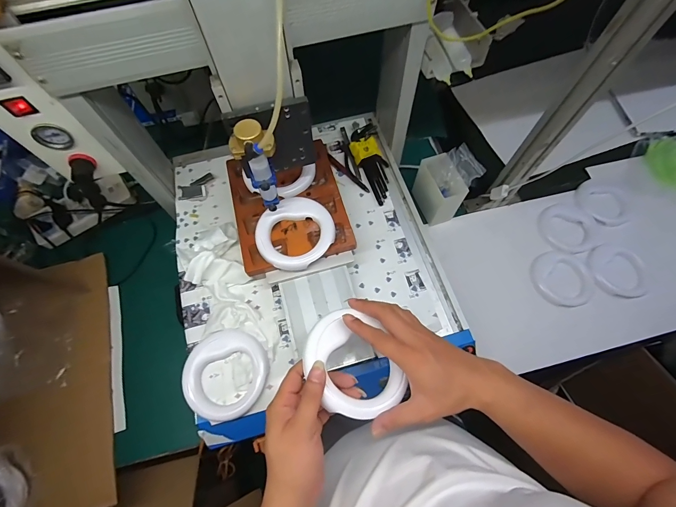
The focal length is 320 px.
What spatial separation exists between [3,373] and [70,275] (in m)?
0.223

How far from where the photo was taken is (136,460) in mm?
630

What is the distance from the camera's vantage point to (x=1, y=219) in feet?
2.711

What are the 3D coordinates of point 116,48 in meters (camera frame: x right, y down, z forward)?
(-0.263, -0.243, 0.381)

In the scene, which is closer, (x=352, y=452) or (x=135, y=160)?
(x=352, y=452)

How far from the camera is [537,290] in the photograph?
2.437 feet

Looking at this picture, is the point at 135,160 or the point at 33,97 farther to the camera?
the point at 135,160

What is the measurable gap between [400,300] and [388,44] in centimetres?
44.4

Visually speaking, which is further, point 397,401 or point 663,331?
point 663,331

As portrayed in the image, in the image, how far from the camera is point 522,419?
35.1 cm

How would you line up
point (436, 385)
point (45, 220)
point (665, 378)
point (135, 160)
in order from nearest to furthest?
1. point (436, 385)
2. point (135, 160)
3. point (45, 220)
4. point (665, 378)

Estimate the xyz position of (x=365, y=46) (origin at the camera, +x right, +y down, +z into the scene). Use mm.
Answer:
(62, -479, 744)

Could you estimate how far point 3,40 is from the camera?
338 millimetres

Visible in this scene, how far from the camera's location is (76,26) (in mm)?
351

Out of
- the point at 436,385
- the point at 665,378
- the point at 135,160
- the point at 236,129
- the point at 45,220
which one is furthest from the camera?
the point at 665,378

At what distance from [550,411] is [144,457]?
710mm

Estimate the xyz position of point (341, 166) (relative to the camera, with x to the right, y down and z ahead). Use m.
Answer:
(0.007, -0.182, 0.671)

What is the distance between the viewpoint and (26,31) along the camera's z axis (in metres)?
0.340

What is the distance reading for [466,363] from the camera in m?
0.366

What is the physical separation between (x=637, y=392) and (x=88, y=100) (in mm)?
1595

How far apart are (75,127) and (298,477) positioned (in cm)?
54.1

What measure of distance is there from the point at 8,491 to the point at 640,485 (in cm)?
90.9

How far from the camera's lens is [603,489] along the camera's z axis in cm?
32.7
